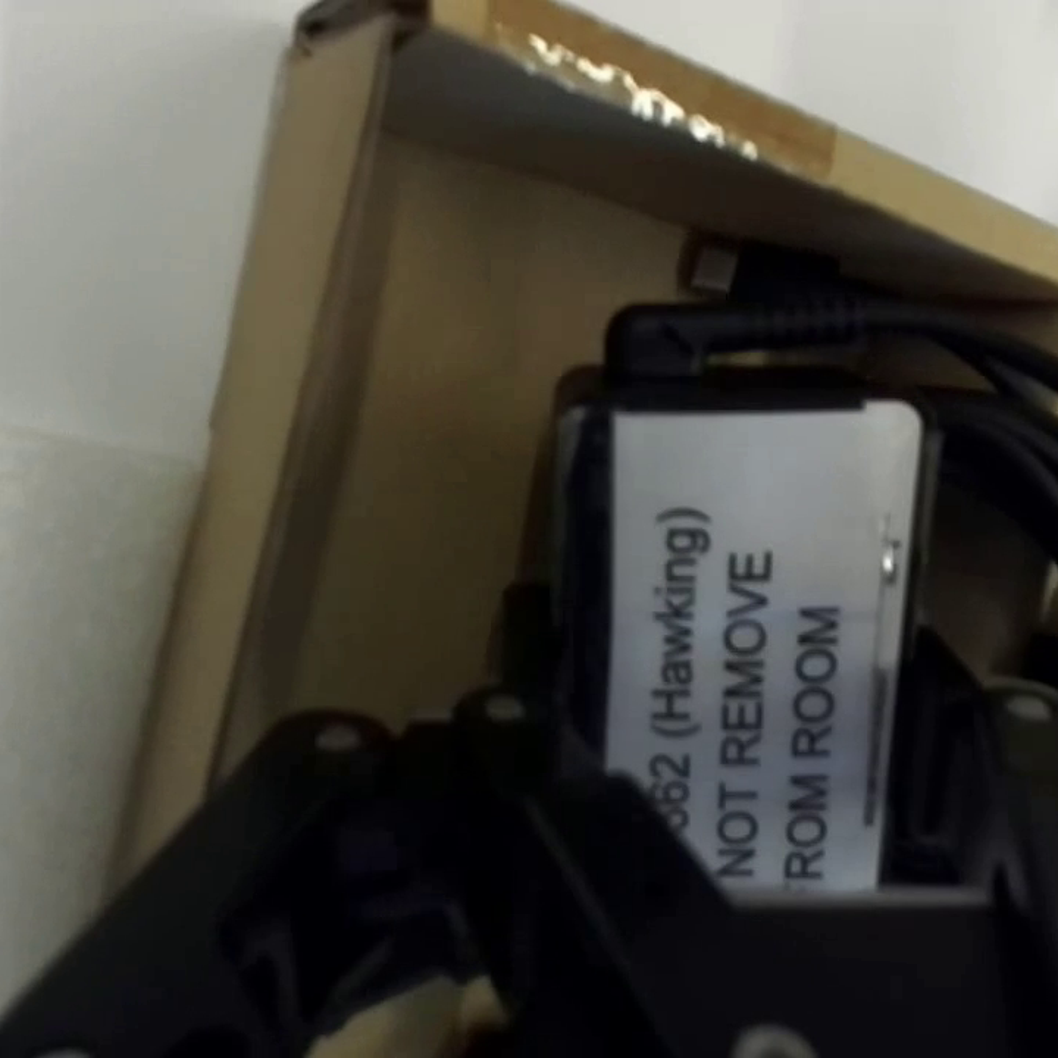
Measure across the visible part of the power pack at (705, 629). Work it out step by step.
Actual size ≈ 4.7 cm
Endpoints: (556, 623), (907, 638)
Size in pixels = √((907 - 556)² + (638 - 623)²) = 351 px
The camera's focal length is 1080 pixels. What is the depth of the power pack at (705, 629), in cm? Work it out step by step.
Distance = focal length × actual size / size in pixels = 1080 × 4.7 / 351 = 14.5 cm
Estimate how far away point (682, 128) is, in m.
0.130
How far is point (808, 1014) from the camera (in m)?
0.073
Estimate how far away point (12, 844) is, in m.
0.158
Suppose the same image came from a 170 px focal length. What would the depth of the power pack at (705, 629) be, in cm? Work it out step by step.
Distance = focal length × actual size / size in pixels = 170 × 4.7 / 351 = 2.3 cm
